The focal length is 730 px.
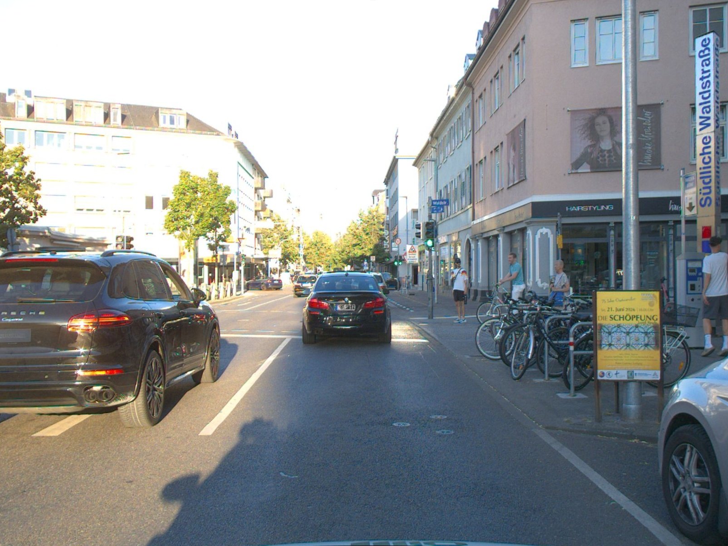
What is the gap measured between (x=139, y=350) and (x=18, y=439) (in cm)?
137

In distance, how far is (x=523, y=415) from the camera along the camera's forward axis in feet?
25.7

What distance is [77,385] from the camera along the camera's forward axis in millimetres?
6297

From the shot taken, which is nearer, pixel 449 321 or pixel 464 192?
pixel 449 321

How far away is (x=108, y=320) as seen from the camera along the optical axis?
648 centimetres

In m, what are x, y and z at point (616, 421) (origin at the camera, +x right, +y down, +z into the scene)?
(2.49, 1.40, 7.24)

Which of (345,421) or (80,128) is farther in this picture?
(80,128)

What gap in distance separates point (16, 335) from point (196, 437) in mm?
1772

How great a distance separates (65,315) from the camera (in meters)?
6.25

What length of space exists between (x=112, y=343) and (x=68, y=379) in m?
0.44

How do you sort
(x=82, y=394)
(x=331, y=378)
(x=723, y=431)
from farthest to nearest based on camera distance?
1. (x=331, y=378)
2. (x=82, y=394)
3. (x=723, y=431)

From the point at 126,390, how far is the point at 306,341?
8.64 meters

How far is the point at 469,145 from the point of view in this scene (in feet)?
130

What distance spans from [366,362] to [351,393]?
312 centimetres

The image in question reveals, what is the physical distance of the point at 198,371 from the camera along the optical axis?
364 inches

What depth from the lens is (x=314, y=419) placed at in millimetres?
7612

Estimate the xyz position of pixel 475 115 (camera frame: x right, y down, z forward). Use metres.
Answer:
(5.77, -7.78, 38.08)

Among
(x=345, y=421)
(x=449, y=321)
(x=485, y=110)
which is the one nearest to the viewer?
(x=345, y=421)

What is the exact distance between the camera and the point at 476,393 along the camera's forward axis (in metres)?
9.17

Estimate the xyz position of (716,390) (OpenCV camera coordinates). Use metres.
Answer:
(2.00, 0.63, 4.14)

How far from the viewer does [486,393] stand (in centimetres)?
917

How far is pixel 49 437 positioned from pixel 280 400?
281cm

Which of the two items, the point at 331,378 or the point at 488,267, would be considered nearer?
the point at 331,378
